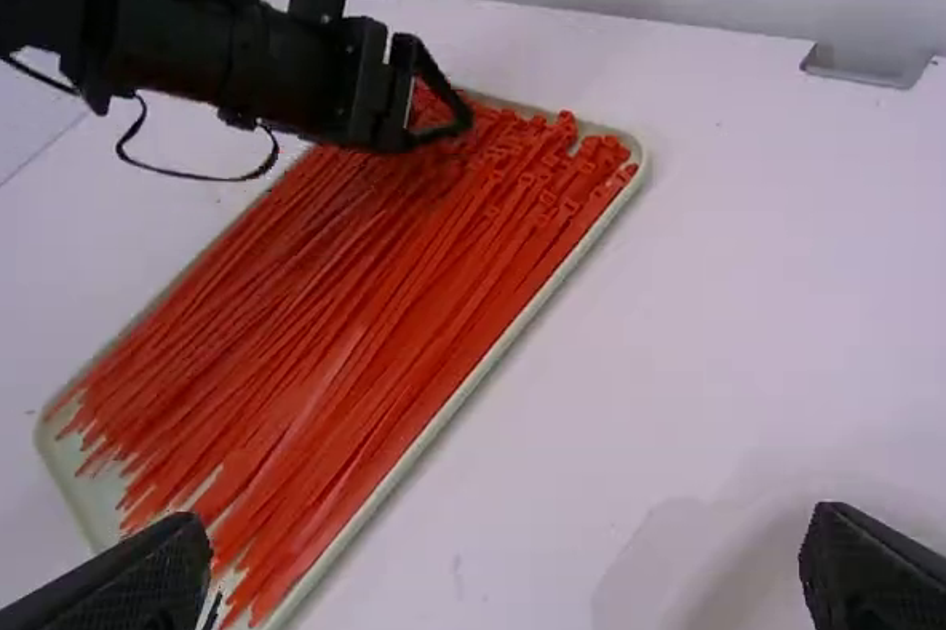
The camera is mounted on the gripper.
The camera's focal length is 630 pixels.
Could you work out how far sideways the hand needs to shift to line up with the small grey bracket? A rough figure will do. Use a full sentence. Answer: The off-center distance of the small grey bracket from the gripper centerline is 19 cm right.
Looking at the wrist camera feed, what's the up/down separation between the small grey bracket and the gripper's pointing line? A rough figure will do. Use a full sentence. Answer: To line the gripper up with the small grey bracket in its own frame, it must move 4 cm up.
